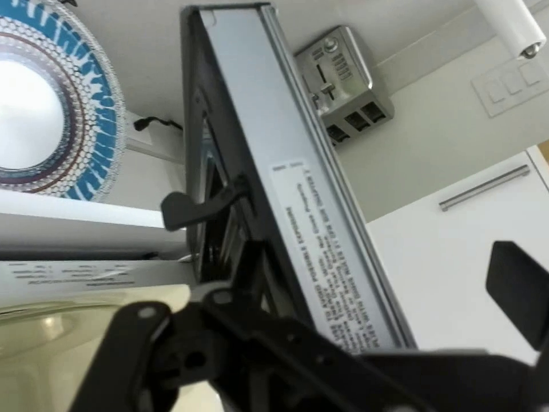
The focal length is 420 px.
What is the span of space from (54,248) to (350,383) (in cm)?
36.5

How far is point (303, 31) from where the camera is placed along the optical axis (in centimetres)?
100.8

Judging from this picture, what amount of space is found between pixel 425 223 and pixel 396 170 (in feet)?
1.29

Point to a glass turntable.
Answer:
(41, 342)

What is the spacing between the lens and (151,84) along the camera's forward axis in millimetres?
1002

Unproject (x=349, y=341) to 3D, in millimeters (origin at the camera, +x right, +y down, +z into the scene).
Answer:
(24, 43, 133)

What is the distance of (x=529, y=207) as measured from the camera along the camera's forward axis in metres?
0.74

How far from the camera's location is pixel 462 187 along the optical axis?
0.80 m

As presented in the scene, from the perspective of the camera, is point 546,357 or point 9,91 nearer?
point 546,357

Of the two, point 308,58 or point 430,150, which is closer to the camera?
point 308,58

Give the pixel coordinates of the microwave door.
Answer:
[293, 172]

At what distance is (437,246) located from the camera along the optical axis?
0.82 metres

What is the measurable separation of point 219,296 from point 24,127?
2.392 feet

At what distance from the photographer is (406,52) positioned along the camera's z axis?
1223mm

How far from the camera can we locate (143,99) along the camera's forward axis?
1045 millimetres

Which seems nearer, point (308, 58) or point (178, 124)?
point (308, 58)

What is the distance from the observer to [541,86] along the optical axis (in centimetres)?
104.8

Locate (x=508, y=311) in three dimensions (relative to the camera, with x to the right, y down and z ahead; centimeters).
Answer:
(8.1, 3.7, 14.1)
